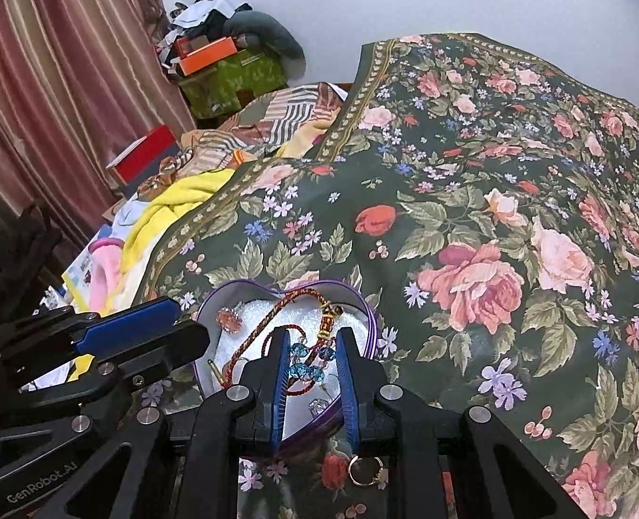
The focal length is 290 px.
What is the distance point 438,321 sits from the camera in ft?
0.46

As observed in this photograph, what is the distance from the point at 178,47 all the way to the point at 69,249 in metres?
1.25

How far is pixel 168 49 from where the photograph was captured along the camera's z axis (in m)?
1.20

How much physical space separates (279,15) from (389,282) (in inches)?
65.75

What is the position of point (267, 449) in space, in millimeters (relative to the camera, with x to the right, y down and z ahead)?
(-13, 49, 63)

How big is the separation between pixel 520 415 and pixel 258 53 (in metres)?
1.68

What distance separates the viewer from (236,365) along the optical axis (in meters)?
0.14

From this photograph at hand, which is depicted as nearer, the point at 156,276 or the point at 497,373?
the point at 497,373

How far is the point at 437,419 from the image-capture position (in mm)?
69

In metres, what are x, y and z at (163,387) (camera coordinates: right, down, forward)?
(-0.105, 0.087, 0.163)

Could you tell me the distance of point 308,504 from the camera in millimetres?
112

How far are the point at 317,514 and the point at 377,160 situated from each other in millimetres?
377

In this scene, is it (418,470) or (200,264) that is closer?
(418,470)

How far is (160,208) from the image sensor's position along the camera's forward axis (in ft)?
1.30

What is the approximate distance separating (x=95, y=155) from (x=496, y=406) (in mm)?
1810

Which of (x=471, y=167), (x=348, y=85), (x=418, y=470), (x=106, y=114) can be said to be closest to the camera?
(x=418, y=470)

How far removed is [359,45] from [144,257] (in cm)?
143.0

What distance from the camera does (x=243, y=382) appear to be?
0.271 feet

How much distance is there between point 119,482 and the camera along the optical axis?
0.04 m

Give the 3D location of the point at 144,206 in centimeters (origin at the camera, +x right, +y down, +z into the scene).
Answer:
(-43.3, -13.4, 62.5)

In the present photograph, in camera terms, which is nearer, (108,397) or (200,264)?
(108,397)

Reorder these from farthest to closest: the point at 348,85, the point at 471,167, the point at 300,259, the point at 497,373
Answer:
1. the point at 348,85
2. the point at 471,167
3. the point at 300,259
4. the point at 497,373

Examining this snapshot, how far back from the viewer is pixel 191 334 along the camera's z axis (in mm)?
112
